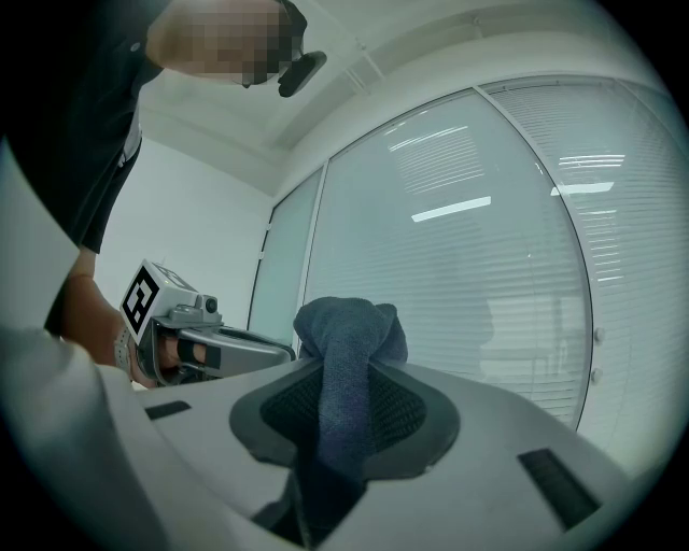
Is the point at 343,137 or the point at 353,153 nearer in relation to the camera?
the point at 353,153

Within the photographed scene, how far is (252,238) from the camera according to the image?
4.981 feet

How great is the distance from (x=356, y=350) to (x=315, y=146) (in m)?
1.802

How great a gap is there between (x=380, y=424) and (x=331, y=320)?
7.1 cm

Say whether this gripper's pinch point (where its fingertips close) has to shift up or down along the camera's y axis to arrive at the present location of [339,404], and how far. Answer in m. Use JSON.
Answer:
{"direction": "down", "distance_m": 0.020}

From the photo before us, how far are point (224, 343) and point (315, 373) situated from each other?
0.081 meters

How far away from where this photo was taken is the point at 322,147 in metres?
1.216

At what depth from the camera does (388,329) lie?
111 millimetres

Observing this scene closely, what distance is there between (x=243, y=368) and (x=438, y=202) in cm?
63.4

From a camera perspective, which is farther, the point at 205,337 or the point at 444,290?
the point at 444,290

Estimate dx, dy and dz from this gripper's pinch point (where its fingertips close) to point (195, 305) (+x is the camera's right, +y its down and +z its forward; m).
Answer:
(-0.162, -0.018, 0.037)

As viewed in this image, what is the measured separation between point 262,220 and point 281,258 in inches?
29.51

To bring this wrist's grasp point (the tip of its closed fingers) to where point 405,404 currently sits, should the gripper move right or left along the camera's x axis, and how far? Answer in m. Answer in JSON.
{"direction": "right", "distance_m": 0.034}

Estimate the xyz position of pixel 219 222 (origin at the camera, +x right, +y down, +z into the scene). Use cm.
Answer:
(-120.3, -49.9, 128.8)

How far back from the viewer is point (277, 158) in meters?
1.810

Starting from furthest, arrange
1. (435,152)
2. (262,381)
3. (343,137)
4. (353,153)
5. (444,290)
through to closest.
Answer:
1. (343,137)
2. (353,153)
3. (435,152)
4. (444,290)
5. (262,381)

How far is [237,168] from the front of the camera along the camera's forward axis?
1456 millimetres

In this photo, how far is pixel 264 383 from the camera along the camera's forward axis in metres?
0.062

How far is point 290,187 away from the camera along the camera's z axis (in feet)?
4.610

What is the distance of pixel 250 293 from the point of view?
1469 mm

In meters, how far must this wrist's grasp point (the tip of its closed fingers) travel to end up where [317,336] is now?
0.016

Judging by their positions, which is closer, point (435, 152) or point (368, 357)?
point (368, 357)

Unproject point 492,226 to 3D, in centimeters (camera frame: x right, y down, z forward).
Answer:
(41.4, -13.5, 35.5)

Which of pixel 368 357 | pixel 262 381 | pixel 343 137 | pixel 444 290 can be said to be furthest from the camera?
pixel 343 137

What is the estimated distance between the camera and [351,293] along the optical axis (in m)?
0.653

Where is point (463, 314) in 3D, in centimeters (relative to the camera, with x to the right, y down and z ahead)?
(31.5, 10.8, 37.2)

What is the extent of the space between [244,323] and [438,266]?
1.647 meters
